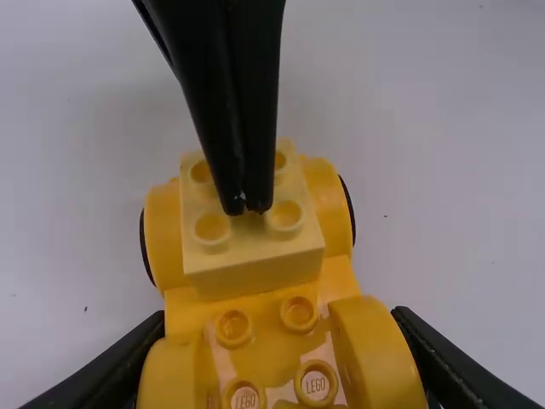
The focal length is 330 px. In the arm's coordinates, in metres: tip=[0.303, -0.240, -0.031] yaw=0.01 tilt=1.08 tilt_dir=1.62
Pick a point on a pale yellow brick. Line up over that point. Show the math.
Pale yellow brick: at (255, 271)
Spot straight below the gripper: (281, 328)
Gap right in the picture ≈ -0.004 m
Gap up in the picture ≈ 0.006 m
Picture right, in the arm's axes = (cos(yaw), sin(yaw)) = (cos(0.01), sin(0.01)) = (1.000, 0.010)
Picture up, in the arm's axes = (-sin(yaw), cos(yaw)) = (-0.010, 1.000)
Move = gap right × picture right + gap up × picture up = -0.004 × (1.000, 0.010) + 0.006 × (-0.010, 1.000) = (-0.004, 0.006) m
Target = tip + move = (0.303, -0.240) + (-0.004, 0.006) = (0.299, -0.234) m
Distance to move = √((-0.004)² + 0.006²) = 0.007 m
Lined up before the move (within 0.02 m)? 0.007 < 0.02, so yes
